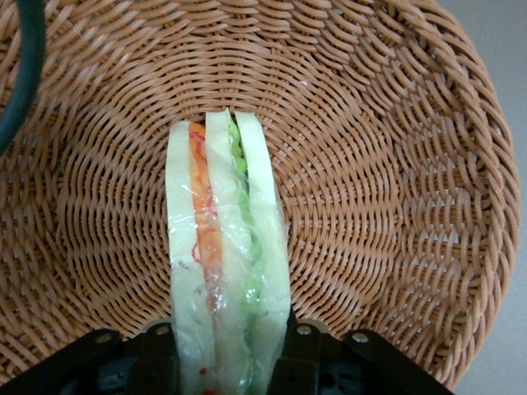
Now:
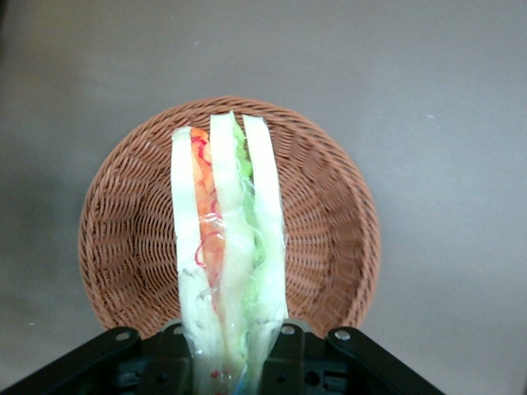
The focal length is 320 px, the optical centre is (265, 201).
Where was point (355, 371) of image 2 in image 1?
on the gripper
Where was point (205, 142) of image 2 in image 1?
moved
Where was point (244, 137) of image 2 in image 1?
moved
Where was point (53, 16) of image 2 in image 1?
out of view
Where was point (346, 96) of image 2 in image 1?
[507, 61]
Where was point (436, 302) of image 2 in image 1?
out of view
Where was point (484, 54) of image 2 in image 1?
out of view
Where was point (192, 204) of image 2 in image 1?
moved
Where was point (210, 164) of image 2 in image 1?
moved
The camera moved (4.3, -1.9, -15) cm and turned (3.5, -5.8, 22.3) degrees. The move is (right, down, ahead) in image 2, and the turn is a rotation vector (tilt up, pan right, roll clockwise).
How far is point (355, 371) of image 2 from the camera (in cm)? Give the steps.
In image 1: it moves with the camera, so can't triangulate
Estimated depth ≈ 9.8 cm
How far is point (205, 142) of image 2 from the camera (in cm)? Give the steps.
In image 1: it moved, so can't triangulate
Estimated depth ≈ 14.0 cm
